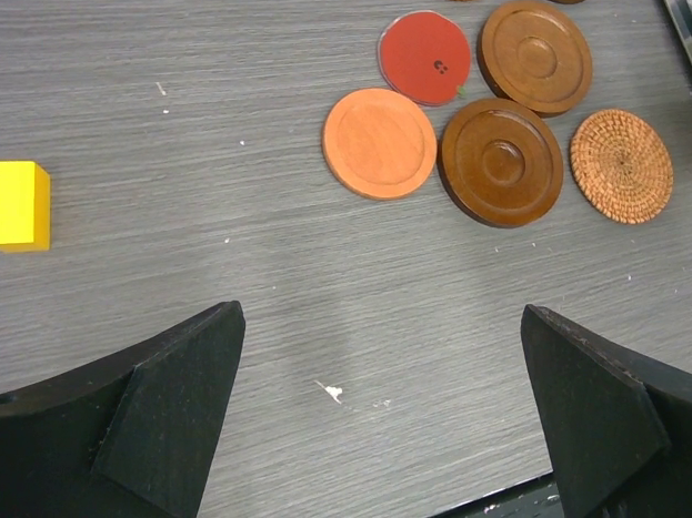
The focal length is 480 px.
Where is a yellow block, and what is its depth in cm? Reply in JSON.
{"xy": [14, 179], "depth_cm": 28.0}
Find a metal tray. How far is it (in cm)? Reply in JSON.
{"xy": [685, 18], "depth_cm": 48.9}
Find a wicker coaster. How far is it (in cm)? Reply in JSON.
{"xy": [620, 160], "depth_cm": 42.8}
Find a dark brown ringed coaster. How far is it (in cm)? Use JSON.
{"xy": [502, 160], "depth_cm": 39.5}
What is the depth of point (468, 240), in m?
0.379
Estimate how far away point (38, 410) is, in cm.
6.4
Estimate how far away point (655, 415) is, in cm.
7.5
